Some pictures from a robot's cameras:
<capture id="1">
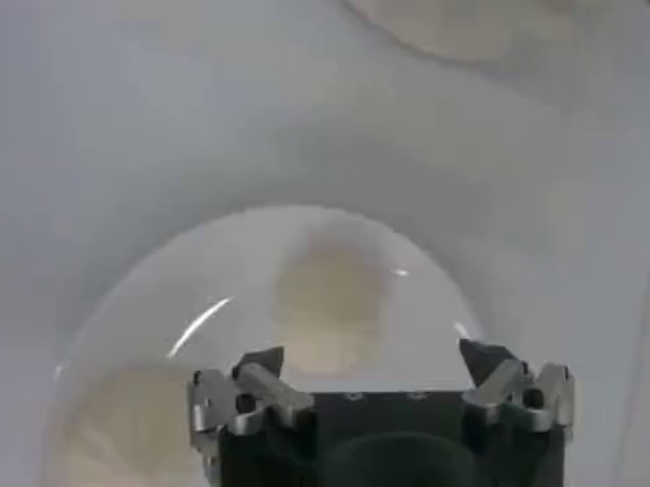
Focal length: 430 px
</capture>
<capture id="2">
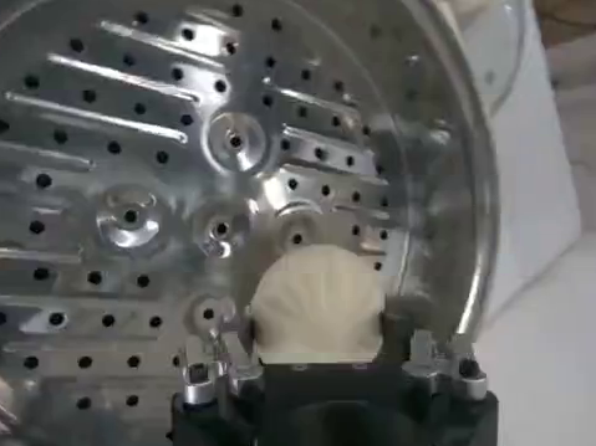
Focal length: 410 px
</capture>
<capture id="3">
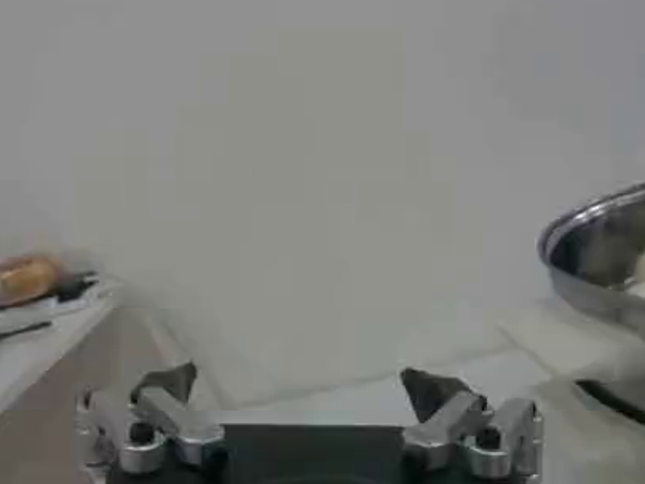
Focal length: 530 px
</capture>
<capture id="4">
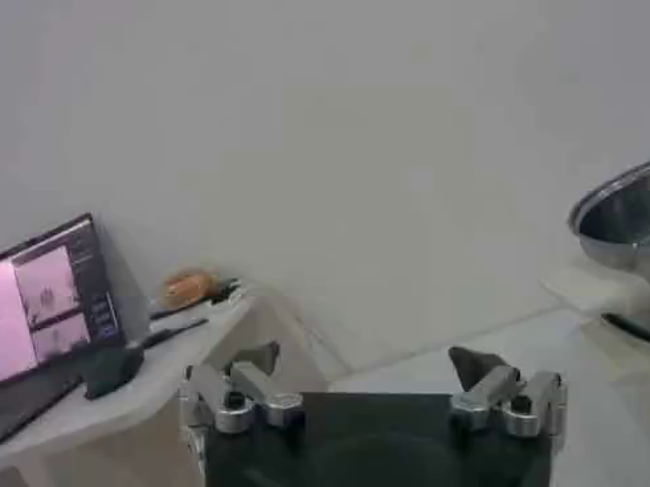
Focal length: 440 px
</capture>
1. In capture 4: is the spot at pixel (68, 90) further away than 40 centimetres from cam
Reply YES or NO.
YES
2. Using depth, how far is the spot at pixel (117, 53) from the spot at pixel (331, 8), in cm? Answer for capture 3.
27.3 centimetres
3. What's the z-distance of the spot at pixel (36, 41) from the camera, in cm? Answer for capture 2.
19.1 centimetres
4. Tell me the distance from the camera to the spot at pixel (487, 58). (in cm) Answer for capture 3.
62.5 centimetres
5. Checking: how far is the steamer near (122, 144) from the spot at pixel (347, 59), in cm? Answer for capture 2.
14.9 centimetres
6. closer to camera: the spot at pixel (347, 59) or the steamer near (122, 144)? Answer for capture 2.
The steamer near (122, 144)
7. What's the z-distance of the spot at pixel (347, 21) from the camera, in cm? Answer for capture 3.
62.4 centimetres
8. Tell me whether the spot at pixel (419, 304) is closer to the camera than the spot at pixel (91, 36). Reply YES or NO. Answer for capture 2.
NO
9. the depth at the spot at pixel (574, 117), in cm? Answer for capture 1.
41.0 centimetres
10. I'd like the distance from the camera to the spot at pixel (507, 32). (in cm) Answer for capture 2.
55.3 centimetres
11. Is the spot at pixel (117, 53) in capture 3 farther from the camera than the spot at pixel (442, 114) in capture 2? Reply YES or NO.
YES
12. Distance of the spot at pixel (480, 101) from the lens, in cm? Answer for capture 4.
63.4 centimetres
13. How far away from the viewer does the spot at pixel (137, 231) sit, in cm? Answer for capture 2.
22.1 centimetres
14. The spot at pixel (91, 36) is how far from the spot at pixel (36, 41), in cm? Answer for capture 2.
2.4 centimetres
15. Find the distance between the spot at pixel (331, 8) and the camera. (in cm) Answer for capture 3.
62.2 centimetres
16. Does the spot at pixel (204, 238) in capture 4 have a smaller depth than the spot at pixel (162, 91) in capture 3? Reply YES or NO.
NO
